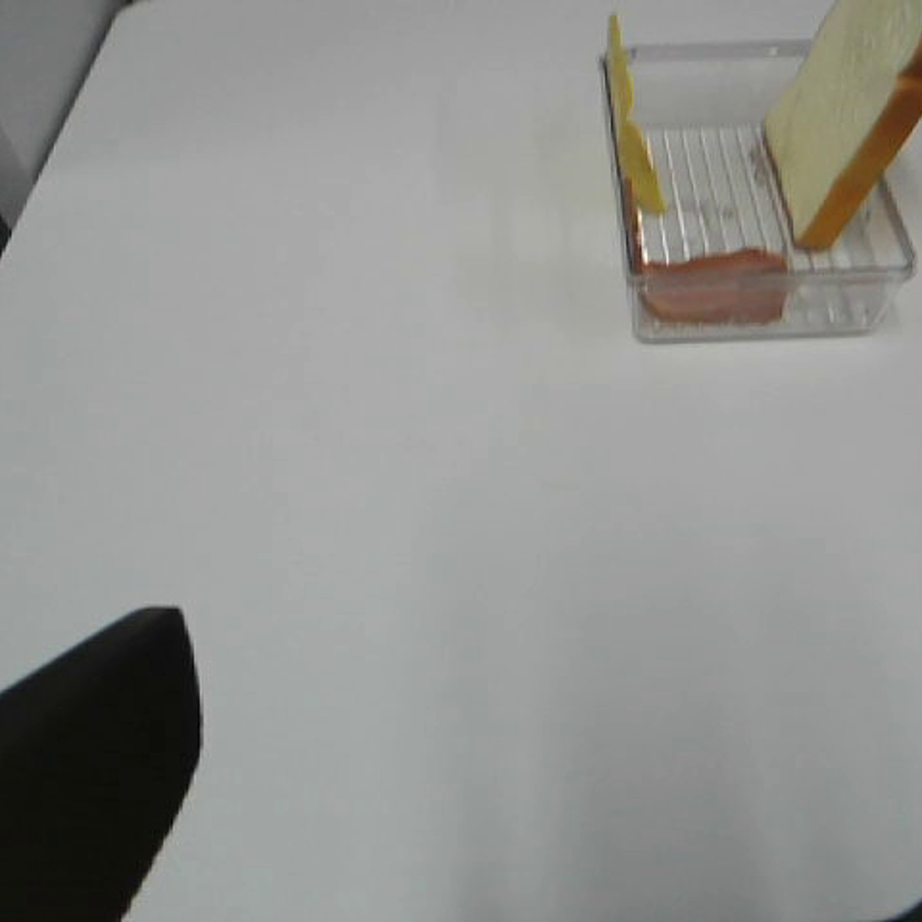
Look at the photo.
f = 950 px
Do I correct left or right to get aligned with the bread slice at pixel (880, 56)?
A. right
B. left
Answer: A
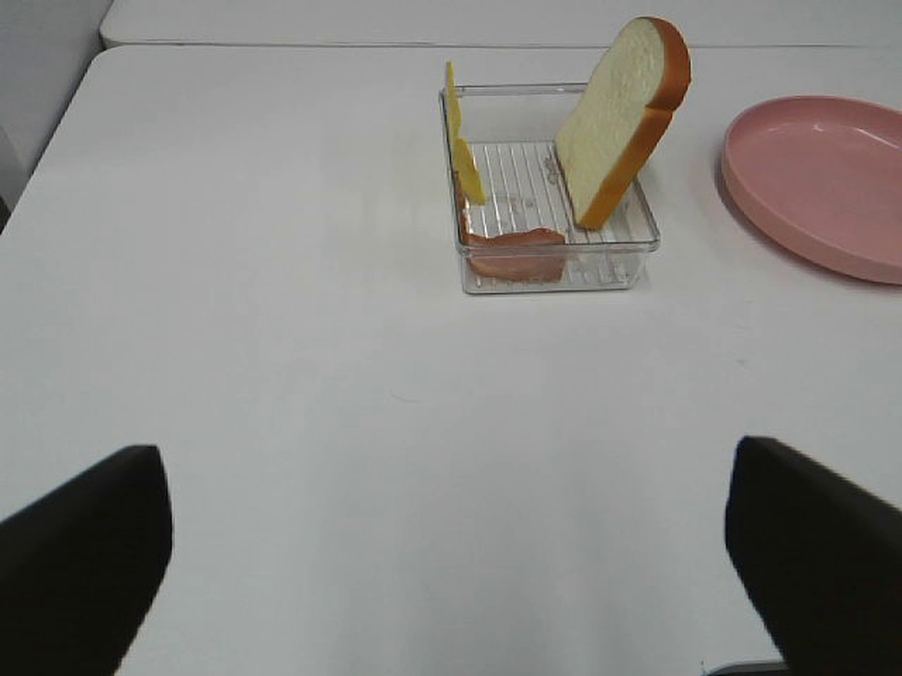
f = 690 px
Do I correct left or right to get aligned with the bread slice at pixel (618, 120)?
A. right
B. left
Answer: A
